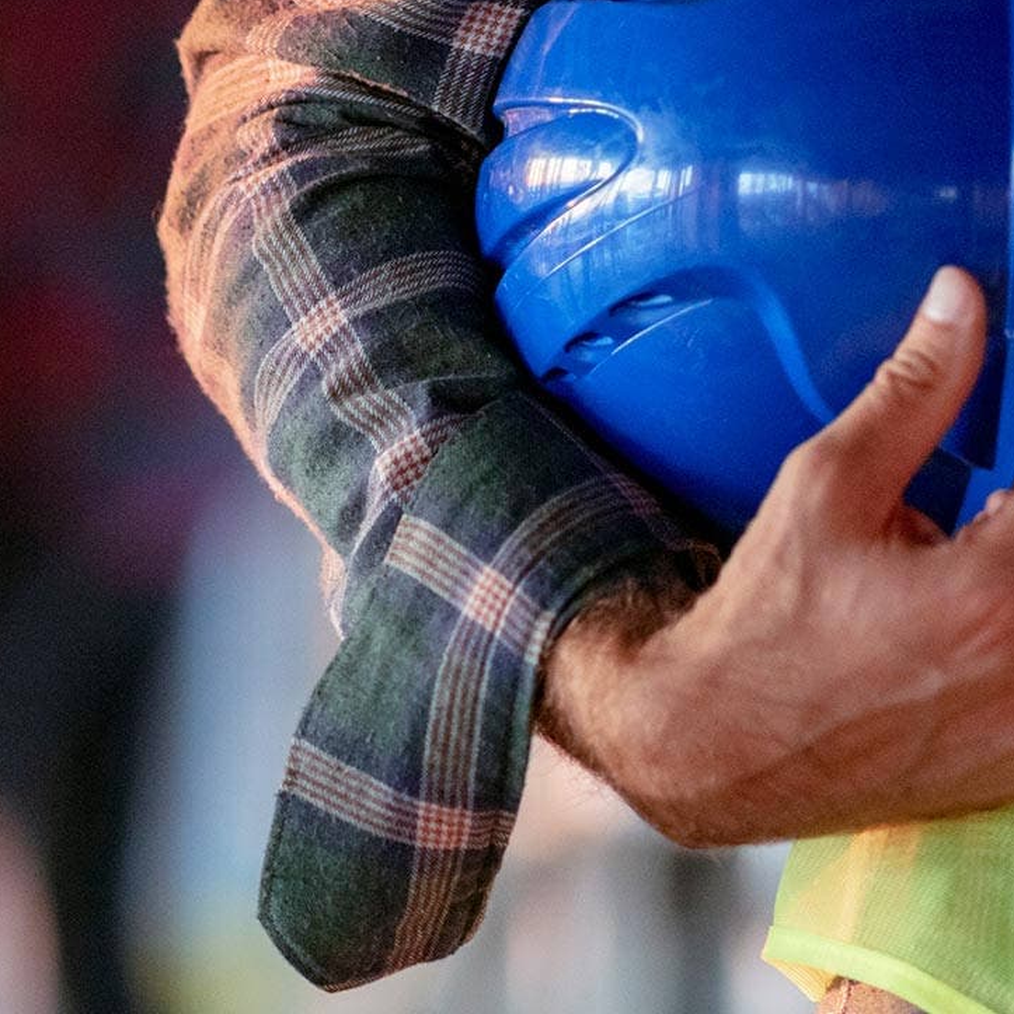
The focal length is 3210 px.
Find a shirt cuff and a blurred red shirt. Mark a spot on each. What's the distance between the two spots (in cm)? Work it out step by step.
Shirt cuff: at (448, 692), depth ≈ 105.4 cm
Blurred red shirt: at (52, 93), depth ≈ 204.4 cm
Difference in the image plane ≈ 33.7 cm
Depth difference = 204.4 - 105.4 = 99.0 cm
Straight-line distance = √(difference in the image plane² + depth difference²) = √(33.7² + 99.0²) = 104.6 cm
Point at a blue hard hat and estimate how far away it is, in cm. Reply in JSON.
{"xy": [807, 153], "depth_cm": 101.5}
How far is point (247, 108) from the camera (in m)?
1.19
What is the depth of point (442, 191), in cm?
116.0
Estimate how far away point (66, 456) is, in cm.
222.5
